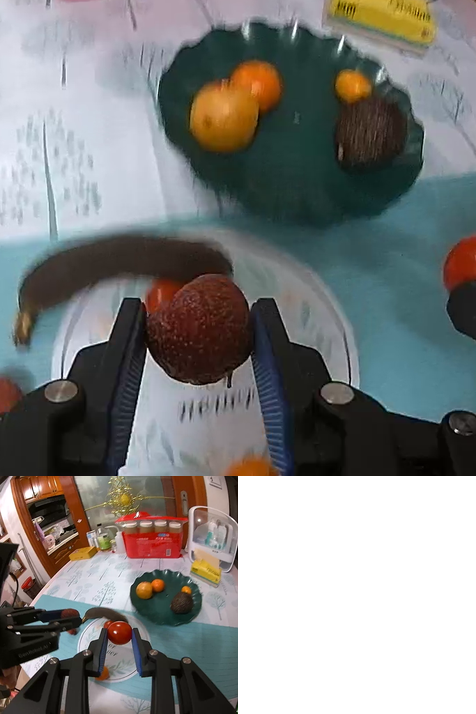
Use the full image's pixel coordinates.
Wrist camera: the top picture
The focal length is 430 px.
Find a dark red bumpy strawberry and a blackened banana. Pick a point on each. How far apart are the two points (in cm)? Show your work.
Dark red bumpy strawberry: pixel (200, 329), depth ≈ 10.6 cm
Blackened banana: pixel (118, 265), depth ≈ 26.9 cm
Difference in the image plane ≈ 4.9 cm
Depth difference = 26.9 - 10.6 = 16.3 cm
Straight-line distance = √(difference in the image plane² + depth difference²) = √(4.9² + 16.3²) = 17.0 cm
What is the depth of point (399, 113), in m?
0.316
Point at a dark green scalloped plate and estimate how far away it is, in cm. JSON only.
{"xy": [291, 191], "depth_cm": 32.8}
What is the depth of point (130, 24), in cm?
44.7
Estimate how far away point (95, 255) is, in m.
0.268
